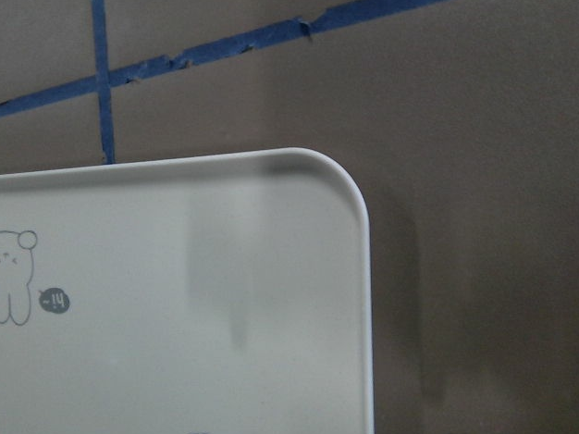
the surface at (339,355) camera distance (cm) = 19
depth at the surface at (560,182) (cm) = 16
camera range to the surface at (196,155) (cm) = 22
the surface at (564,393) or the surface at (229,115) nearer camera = surface at (564,393)
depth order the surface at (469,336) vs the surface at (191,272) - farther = surface at (191,272)
